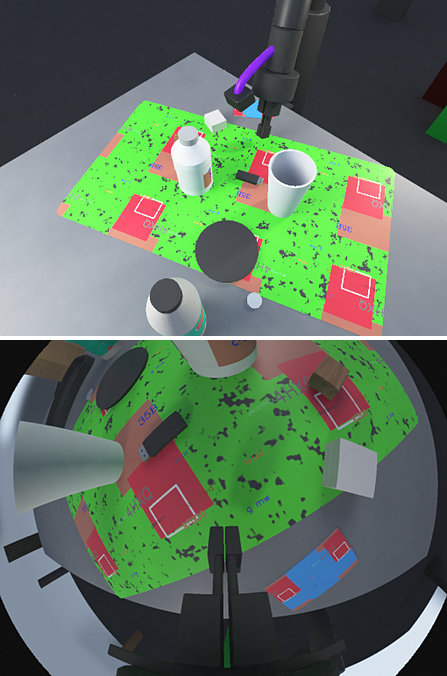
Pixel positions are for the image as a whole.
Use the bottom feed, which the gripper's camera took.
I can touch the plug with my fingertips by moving 5 centimeters to the left, 7 centimeters up and 4 centimeters forward.
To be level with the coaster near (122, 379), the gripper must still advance 9 centimeters.
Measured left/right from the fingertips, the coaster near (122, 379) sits 12 centimeters to the left.
